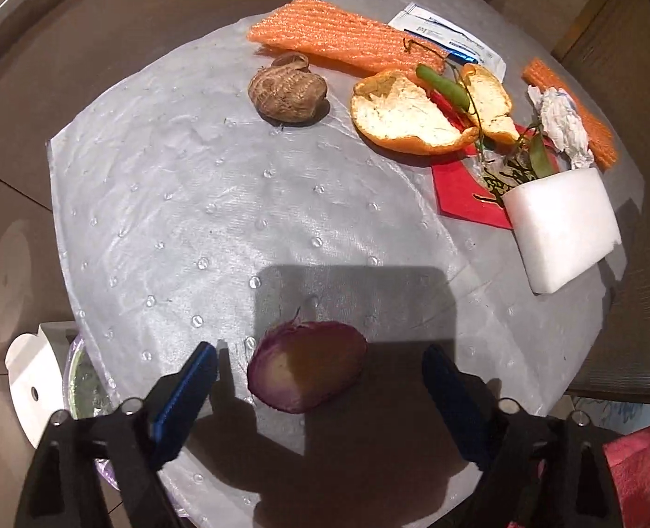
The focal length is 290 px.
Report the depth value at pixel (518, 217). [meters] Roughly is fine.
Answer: ~0.13 meters
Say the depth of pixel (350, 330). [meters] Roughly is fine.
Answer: ~0.11 meters
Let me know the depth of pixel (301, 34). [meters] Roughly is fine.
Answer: ~0.15 meters
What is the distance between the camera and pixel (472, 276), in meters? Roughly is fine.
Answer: ~0.14 meters
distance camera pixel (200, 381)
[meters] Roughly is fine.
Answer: ~0.09 meters
